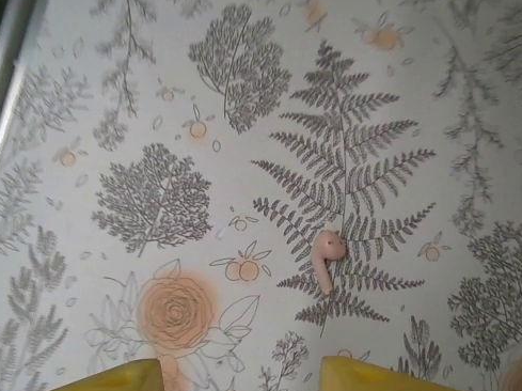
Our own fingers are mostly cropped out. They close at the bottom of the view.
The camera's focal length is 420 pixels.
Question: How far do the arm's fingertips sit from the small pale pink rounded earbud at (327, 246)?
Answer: 130 millimeters

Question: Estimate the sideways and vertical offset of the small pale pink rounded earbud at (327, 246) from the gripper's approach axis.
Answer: 46 millimeters right, then 31 millimeters down

